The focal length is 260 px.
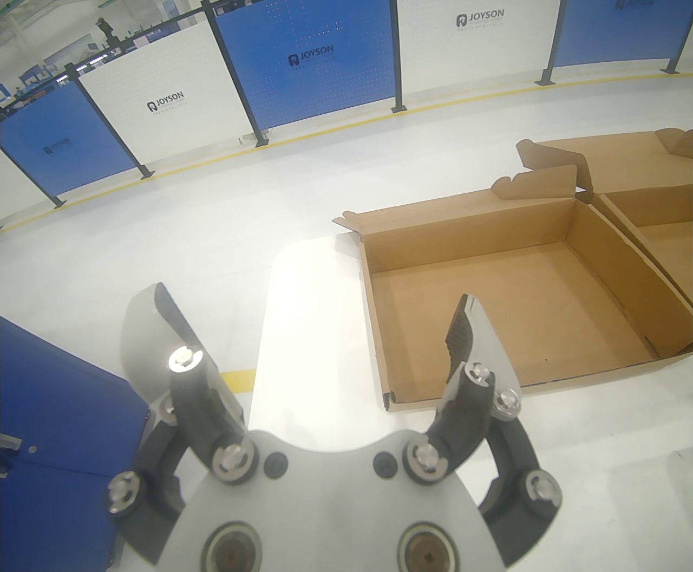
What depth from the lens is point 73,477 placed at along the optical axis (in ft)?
2.436

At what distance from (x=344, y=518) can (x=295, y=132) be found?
328.3 centimetres

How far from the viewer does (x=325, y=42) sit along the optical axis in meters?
2.193

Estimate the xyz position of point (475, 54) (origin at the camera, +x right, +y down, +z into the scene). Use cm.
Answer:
(133.2, -219.7, 230.1)

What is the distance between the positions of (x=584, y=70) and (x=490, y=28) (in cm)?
128.0

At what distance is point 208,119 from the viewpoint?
267.9 centimetres

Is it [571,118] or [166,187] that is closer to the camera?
[571,118]

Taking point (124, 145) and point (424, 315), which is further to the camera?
point (124, 145)

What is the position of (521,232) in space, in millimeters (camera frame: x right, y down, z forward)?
(276, -79, 373)

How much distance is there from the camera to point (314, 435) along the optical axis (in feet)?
0.955

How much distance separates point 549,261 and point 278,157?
2615 millimetres

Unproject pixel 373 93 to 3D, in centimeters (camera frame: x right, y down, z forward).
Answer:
(38.7, -194.0, 254.0)

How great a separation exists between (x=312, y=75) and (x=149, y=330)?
10.113 ft

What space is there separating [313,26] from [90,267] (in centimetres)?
276.7

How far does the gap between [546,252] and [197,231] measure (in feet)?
7.047

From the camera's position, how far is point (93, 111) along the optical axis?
247.6 centimetres

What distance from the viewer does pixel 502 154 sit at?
1778 mm

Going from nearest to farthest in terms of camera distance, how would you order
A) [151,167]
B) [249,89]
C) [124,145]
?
[249,89] → [124,145] → [151,167]

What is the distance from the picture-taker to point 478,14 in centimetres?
204.6

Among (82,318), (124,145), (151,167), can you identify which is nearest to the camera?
(82,318)

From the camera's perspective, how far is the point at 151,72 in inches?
90.46

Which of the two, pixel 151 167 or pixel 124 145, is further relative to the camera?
pixel 151 167

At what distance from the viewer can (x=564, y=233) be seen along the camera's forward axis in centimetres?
37.2
